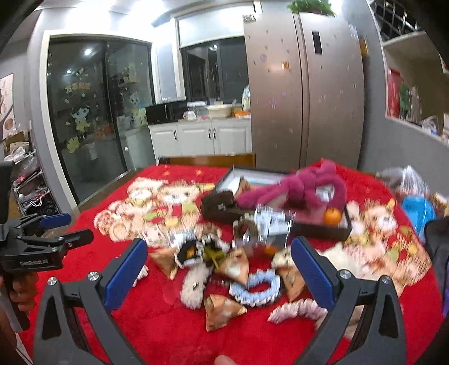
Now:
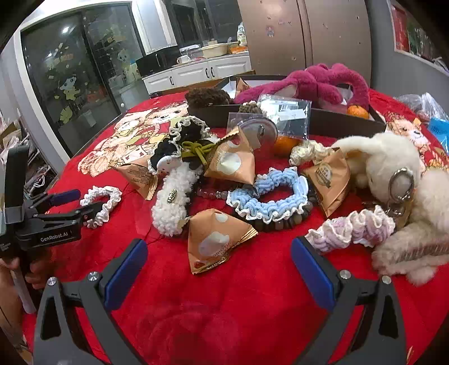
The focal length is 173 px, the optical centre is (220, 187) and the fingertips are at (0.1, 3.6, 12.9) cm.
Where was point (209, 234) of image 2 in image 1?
[221, 312]
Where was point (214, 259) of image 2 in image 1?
[221, 323]
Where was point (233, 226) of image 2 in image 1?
[233, 307]
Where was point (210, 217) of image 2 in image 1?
[222, 303]
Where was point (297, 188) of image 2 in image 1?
[273, 285]
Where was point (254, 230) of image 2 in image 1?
[244, 308]
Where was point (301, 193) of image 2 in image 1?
[275, 288]
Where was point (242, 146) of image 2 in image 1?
[242, 259]
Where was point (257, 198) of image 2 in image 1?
[247, 289]
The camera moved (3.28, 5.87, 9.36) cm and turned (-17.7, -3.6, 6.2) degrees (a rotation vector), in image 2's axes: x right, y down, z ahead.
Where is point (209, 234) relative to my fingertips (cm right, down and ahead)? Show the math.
Same point in image 1: (221, 312)
Lens distortion: too large to triangulate
Depth ~ 10.8 cm
Right of the camera = (x - centre x) * depth / focal length = (209 - 220) * 10.8 / 173 = -0.7 cm
Down from the camera = (y - centre y) * depth / focal length = (234 - 187) * 10.8 / 173 = 2.9 cm
Offset = (right, down, depth) - fingertips = (-0.7, 2.9, 10.8) - (0.1, 3.6, 12.9) = (-0.8, -0.7, -2.1) cm
Between the fingers? maybe
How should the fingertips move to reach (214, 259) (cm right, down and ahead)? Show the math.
Same point in image 1: (221, 323)
Lens distortion: too large to triangulate
Depth ~ 11.6 cm
Right of the camera ~ -0.4 cm
Down from the camera ~ 5.1 cm
Offset = (right, down, depth) - fingertips = (-0.4, 5.1, 11.6) - (0.1, 3.6, 12.9) = (-0.5, 1.5, -1.3) cm
Between the fingers? maybe
